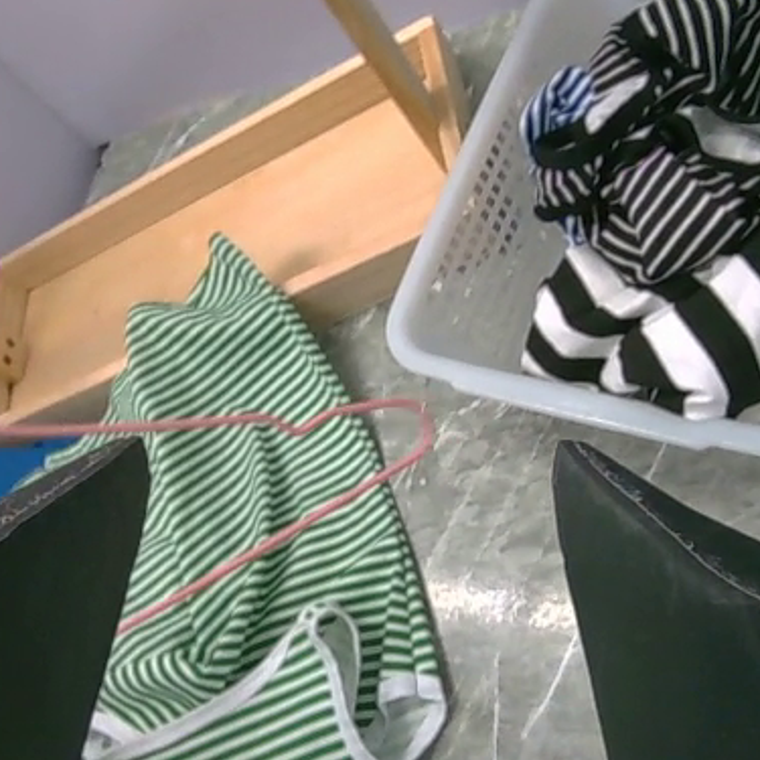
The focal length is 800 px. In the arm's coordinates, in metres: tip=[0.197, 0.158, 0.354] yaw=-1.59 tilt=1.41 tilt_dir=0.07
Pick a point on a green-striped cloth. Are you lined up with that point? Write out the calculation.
Green-striped cloth: pixel (284, 690)
Going straight down, the gripper lands at: (708, 685)
Gap right in the picture ≈ -0.241 m
Gap up in the picture ≈ 0.007 m
Picture right, in the arm's axes = (cos(yaw), sin(yaw)) = (cos(-1.59), sin(-1.59)) = (-0.019, -1.000)
Picture up, in the arm's axes = (-sin(yaw), cos(yaw)) = (1.000, -0.019)
Move = gap right · picture right + gap up · picture up = -0.241 · (-0.019, -1.000) + 0.007 · (1.000, -0.019) = (0.012, 0.241) m
Target = tip + move = (0.197, 0.158) + (0.012, 0.241) = (0.209, 0.399) m
Length of the move = √(0.012² + 0.241²) = 0.241 m
Lined up (within 0.02 m)? 0.241 ≥ 0.02, so no
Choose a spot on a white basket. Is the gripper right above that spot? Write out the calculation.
White basket: pixel (483, 260)
Going straight down, the gripper lands at: (708, 685)
Gap right in the picture ≈ -0.081 m
Gap up in the picture ≈ 0.263 m
Picture right, in the arm's axes = (cos(yaw), sin(yaw)) = (cos(-1.59), sin(-1.59)) = (-0.019, -1.000)
Picture up, in the arm's axes = (-sin(yaw), cos(yaw)) = (1.000, -0.019)
Move = gap right · picture right + gap up · picture up = -0.081 · (-0.019, -1.000) + 0.263 · (1.000, -0.019) = (0.265, 0.076) m
Target = tip + move = (0.197, 0.158) + (0.265, 0.076) = (0.462, 0.234) m
Length of the move = √(0.265² + 0.076²) = 0.276 m
Lined up (within 0.02 m)? 0.276 ≥ 0.02, so no
